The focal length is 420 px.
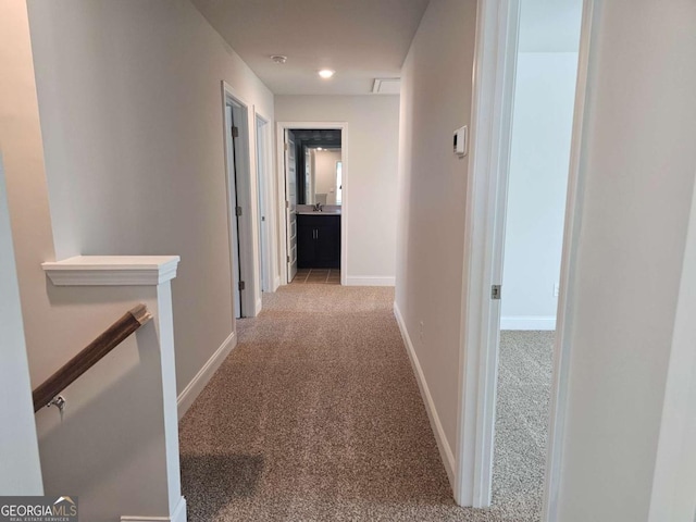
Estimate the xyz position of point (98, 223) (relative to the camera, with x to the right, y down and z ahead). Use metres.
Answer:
(-0.99, -0.15, 1.66)

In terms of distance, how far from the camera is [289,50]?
3.41m

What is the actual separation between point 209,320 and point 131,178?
4.07 ft

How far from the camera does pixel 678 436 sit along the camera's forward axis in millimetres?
590

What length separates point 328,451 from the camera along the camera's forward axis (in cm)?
204

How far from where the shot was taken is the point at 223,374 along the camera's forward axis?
290cm

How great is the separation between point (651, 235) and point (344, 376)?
240 cm

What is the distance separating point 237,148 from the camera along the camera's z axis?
3.85 metres

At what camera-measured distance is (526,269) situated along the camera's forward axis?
148 inches

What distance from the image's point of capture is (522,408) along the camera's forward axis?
245 centimetres

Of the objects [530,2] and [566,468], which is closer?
[566,468]

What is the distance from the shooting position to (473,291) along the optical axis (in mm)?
1562

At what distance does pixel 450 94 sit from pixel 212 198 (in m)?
1.77

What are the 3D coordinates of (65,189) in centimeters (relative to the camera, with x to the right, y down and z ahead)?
(-100, -25, 148)

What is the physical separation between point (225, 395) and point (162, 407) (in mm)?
1204

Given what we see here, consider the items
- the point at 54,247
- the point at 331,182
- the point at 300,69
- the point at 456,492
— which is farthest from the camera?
the point at 331,182

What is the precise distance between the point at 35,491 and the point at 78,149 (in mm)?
1185

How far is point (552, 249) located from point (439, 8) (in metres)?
2.37

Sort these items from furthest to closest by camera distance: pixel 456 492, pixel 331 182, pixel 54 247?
pixel 331 182
pixel 456 492
pixel 54 247

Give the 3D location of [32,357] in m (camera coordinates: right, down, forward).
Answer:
(-1.09, 0.33, 1.43)

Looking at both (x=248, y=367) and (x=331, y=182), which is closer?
(x=248, y=367)

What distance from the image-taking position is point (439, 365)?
2.12 m

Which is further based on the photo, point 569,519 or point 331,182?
point 331,182
